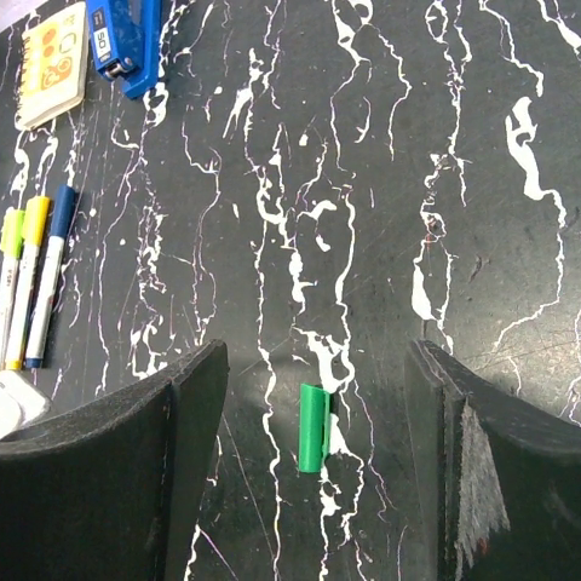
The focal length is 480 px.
> The white pen located at <10, 245> is how far from the camera?
1) 131 cm
2) 71 cm
3) 39 cm
4) 239 cm
3
> am i left of the yellow-capped pen located at <38, 206>
1) Yes
2) No
2
> I'm aiming for the blue-capped pen located at <67, 196>: left or right from here?
1) left
2) right
1
> What distance is the yellow-capped pen located at <38, 206> from the camera at?
1) 18 cm
2) 83 cm
3) 38 cm
4) 8 cm
3
> How far off are the gripper fingertips from the green cap located at <314, 400>?
1) 9 cm
2) 19 cm
1
> Before grasping the white pen located at <10, 245>, should you move the gripper right?
1) No
2) Yes
1
